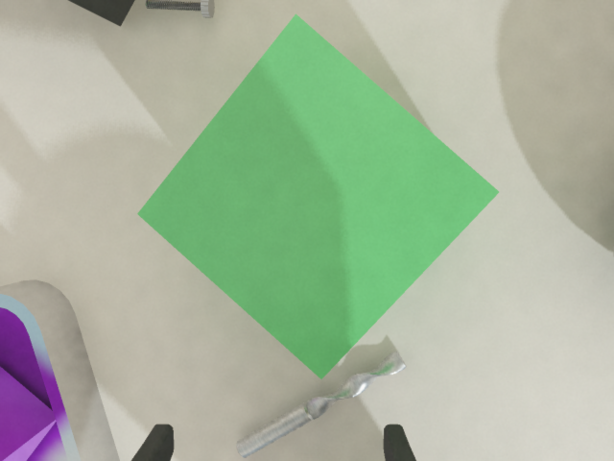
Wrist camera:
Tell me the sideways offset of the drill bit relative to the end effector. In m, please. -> Right: 0.012 m.
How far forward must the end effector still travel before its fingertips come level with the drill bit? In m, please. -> ~0.029 m.
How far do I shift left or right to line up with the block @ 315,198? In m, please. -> Right: 0.011 m.
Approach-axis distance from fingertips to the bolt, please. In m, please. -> ~0.046 m.
